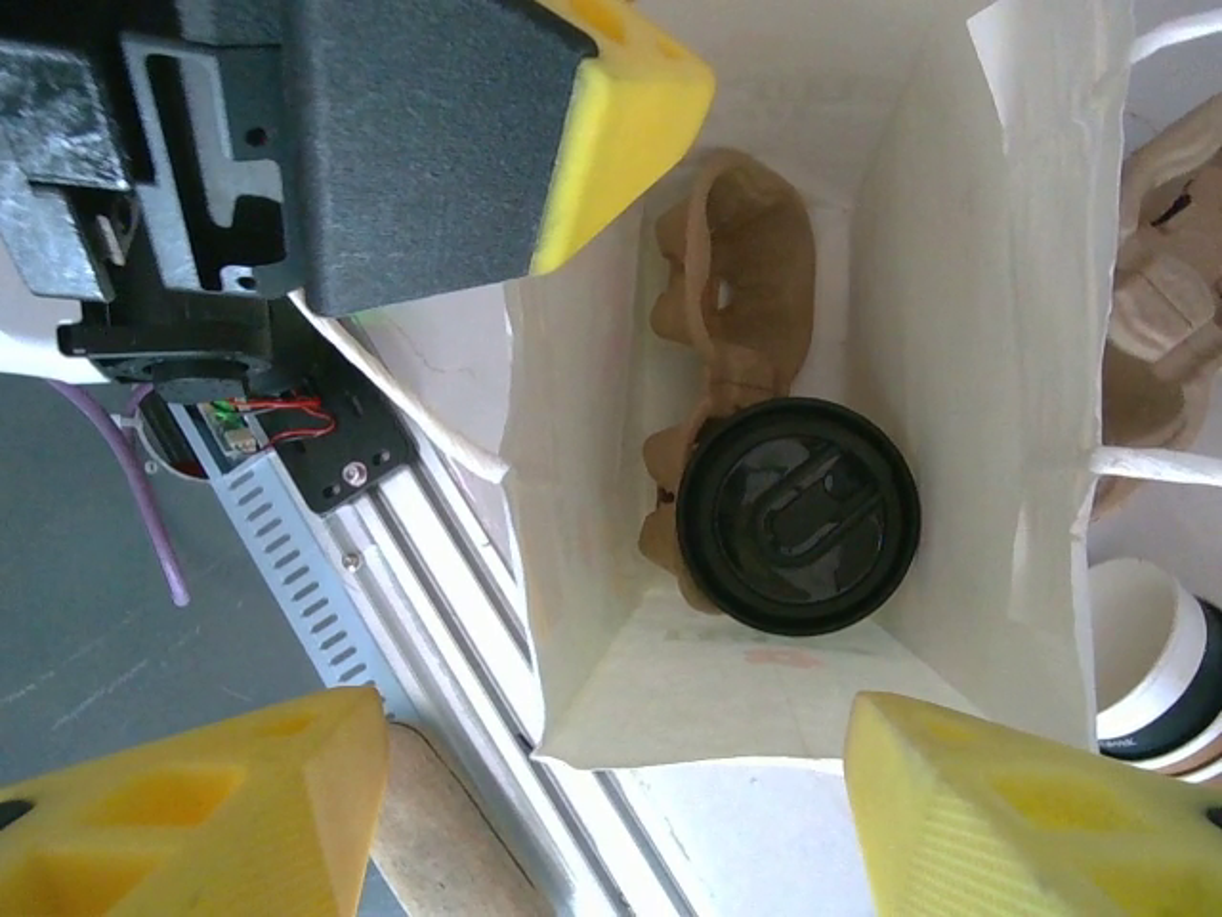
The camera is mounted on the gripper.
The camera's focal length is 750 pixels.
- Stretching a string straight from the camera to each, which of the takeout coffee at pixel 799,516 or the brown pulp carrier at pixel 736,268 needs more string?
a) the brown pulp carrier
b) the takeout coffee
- a
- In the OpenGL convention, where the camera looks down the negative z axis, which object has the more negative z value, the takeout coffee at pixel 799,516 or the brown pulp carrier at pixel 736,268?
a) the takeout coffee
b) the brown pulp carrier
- b
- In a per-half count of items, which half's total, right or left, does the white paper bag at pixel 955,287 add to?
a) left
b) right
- b
